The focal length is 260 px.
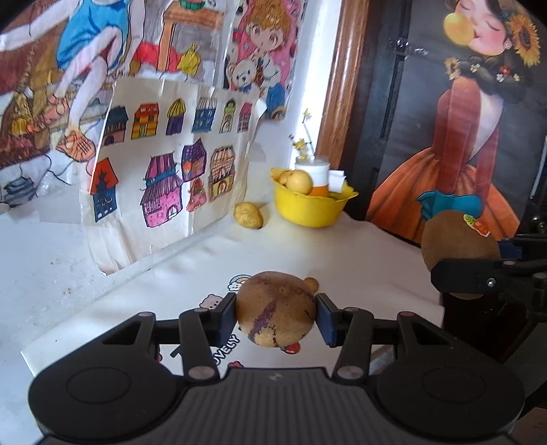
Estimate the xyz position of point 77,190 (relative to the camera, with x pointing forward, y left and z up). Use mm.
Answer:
(236, 242, 58)

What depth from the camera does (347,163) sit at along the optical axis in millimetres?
840

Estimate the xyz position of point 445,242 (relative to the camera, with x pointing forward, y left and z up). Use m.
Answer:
(0.127, -0.101, -0.003)

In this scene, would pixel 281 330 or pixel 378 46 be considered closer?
pixel 281 330

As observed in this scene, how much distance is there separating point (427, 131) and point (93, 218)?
0.919 meters

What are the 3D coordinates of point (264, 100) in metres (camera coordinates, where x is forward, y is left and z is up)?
(0.498, 0.026, 0.301)

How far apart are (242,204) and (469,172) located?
762mm

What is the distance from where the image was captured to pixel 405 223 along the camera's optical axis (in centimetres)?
85.1

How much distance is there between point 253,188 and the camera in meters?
0.610

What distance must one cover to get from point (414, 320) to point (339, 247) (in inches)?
19.10

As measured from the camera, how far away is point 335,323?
0.106 meters

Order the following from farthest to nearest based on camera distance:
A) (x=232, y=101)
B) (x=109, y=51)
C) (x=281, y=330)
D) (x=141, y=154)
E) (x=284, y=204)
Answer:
1. (x=284, y=204)
2. (x=232, y=101)
3. (x=141, y=154)
4. (x=109, y=51)
5. (x=281, y=330)

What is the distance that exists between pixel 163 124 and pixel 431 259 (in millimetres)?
349

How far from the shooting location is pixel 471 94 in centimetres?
55.1

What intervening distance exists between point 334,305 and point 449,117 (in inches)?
33.93

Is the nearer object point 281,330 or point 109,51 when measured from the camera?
point 281,330

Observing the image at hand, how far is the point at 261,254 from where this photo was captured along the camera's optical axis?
1.625ft

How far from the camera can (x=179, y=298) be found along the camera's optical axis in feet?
1.165

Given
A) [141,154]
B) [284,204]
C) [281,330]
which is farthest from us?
[284,204]

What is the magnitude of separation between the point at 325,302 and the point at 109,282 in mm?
344

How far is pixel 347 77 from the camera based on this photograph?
554 millimetres

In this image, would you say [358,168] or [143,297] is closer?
[143,297]

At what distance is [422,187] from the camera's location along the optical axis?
773 mm
